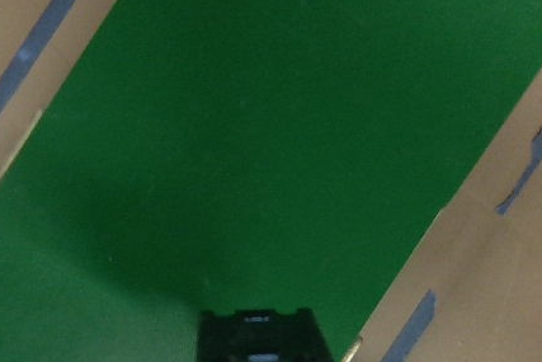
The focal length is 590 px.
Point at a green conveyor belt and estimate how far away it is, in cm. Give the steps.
Position in the image: (267, 122)
Opposite edges: (87, 51), (401, 264)
Size in the image = √((401 - 87)² + (264 - 51)²) = 379 px
True size ≈ 14.1 cm
Depth = focal length × true size / size in the image = 590 × 14.1 / 379 = 21.9 cm
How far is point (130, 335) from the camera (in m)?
0.223
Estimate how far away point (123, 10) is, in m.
0.219
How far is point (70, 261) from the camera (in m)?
0.222
